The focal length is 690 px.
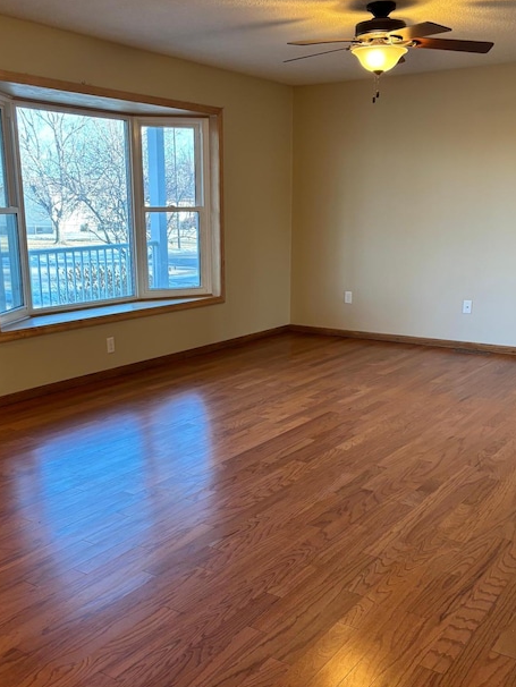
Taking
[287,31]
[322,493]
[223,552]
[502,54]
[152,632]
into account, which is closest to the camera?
[152,632]

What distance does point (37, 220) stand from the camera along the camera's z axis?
5.28m

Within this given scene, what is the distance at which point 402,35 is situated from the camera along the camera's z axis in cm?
387

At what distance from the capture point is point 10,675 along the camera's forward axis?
1.87 meters

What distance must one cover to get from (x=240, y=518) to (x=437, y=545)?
2.62 feet

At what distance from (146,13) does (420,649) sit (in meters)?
3.71

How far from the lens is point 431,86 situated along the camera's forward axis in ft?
20.0

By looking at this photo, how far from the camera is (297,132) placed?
6900 mm

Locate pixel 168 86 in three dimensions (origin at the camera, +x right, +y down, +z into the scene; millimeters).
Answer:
(-686, -1955, 5406)

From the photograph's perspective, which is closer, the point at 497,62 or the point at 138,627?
the point at 138,627

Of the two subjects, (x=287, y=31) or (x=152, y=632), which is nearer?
(x=152, y=632)

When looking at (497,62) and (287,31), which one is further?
(497,62)

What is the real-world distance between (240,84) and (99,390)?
9.99 feet

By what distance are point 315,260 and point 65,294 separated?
8.47 feet

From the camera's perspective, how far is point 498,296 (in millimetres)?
6023

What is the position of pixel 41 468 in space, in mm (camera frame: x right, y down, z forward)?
(-1088, 630, 3421)

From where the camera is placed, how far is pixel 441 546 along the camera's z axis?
2.62 metres

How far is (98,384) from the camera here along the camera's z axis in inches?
199

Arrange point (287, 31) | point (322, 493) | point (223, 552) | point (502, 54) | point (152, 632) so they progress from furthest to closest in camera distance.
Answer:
point (502, 54) > point (287, 31) > point (322, 493) > point (223, 552) > point (152, 632)

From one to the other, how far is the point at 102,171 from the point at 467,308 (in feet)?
11.0

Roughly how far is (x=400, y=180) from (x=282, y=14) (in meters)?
2.56

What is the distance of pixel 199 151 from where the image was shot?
6.05 meters

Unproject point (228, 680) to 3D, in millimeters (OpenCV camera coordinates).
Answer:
(-81, 932, 1849)
